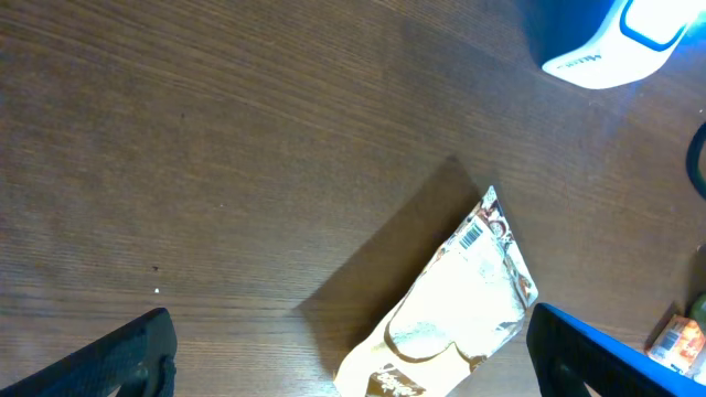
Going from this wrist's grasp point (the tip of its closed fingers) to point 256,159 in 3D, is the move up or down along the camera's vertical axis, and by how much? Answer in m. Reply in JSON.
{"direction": "up", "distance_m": 0.063}

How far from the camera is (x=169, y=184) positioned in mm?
243

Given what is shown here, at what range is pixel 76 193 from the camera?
22.4 centimetres

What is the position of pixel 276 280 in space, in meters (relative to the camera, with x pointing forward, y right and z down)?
(0.283, -0.061, 0.064)

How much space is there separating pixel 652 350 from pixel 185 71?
65.6cm

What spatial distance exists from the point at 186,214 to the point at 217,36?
123mm

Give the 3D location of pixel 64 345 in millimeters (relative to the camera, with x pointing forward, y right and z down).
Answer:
(236, -193, 98)

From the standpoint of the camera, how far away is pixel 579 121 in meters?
0.373

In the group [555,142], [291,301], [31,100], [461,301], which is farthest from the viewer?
[555,142]

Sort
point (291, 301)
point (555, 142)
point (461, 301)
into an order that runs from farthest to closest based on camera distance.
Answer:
point (555, 142) > point (461, 301) > point (291, 301)

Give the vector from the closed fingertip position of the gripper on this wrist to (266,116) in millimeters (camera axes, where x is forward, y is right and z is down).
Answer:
(164, -62, -94)

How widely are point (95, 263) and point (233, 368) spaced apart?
0.420ft

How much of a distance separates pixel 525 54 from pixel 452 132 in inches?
4.21

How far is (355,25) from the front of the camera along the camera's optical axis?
27.1 cm

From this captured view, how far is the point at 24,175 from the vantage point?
0.701 ft

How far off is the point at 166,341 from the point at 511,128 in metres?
0.336

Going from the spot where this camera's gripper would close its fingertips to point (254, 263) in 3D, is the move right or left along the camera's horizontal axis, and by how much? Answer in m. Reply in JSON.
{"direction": "left", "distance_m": 0.075}

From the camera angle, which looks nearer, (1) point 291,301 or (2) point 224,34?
(2) point 224,34

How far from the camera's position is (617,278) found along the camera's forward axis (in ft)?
1.452

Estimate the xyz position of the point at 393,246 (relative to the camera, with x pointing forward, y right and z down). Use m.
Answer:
(0.316, 0.034, 0.042)

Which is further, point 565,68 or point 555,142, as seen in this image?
point 555,142

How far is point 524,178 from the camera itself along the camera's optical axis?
358 millimetres

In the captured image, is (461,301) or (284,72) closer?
(284,72)

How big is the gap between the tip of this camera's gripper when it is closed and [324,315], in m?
0.220

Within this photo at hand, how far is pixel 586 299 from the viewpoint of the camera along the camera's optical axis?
0.428m

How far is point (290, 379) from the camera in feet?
0.992

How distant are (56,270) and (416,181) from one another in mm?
267
